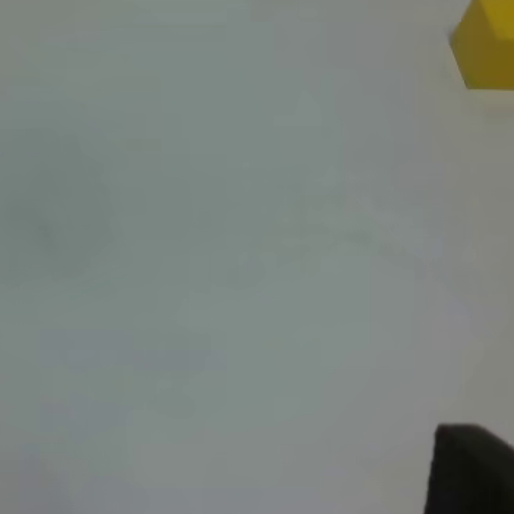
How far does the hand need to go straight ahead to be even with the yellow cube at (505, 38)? 37.7 centimeters.
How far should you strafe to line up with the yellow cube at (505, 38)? 19.3 centimeters right.
